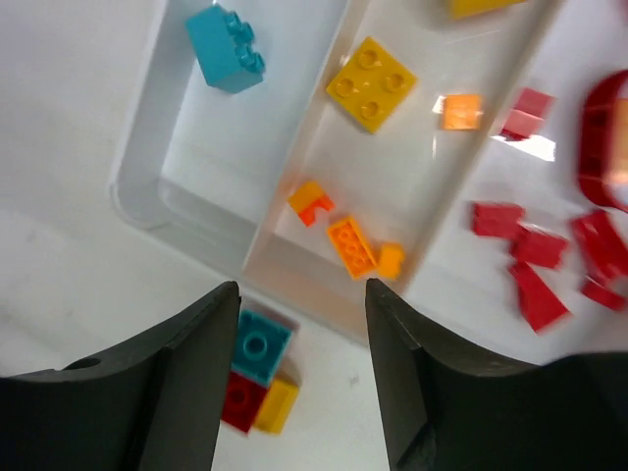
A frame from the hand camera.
<question>Which way should the white tray at (210, 166) be pushed to move it toward the nearest side edge of the photo, left or right? Format: JSON</question>
<answer>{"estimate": "left"}</answer>
<question>With pixel x increasing to the right, is the white tray at (210, 166)'s x-coordinate minus the image centre's x negative or positive? Format: JSON</question>
<answer>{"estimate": "negative"}</answer>
